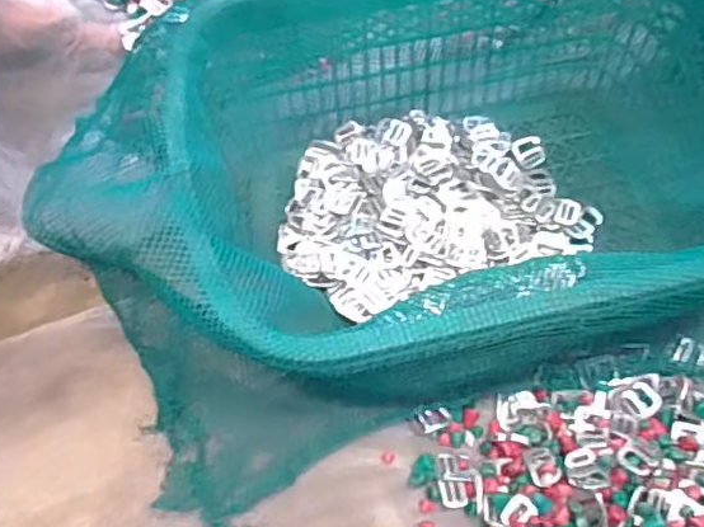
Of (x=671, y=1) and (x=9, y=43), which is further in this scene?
(x=9, y=43)

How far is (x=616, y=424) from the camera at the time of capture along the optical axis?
21.91 inches

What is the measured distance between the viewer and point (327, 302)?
602mm

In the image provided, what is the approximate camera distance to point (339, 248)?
0.632 metres

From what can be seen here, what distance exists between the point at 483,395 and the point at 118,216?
0.318 meters

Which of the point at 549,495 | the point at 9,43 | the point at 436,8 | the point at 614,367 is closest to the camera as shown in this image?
the point at 549,495

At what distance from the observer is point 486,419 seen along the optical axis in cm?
58.8

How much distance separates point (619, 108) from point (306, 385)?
0.406 metres

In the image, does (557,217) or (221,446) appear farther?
(557,217)

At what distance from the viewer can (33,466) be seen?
567 mm

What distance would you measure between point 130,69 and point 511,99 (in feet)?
1.213

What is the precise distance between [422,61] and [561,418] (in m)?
0.348

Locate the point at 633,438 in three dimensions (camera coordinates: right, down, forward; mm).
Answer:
(215, 134, 548)

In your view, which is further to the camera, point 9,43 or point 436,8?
point 9,43

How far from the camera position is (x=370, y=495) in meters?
0.559

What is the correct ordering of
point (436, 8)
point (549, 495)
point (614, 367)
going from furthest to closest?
point (436, 8) → point (614, 367) → point (549, 495)

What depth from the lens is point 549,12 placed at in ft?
2.230

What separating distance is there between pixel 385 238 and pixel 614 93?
280mm

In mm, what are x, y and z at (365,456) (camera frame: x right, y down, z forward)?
(11, 154, 572)

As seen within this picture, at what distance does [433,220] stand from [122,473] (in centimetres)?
33.6

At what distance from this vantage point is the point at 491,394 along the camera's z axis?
59.8 cm

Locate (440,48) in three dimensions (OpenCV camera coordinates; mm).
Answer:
(82, -198, 685)

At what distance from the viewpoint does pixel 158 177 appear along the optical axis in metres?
0.515
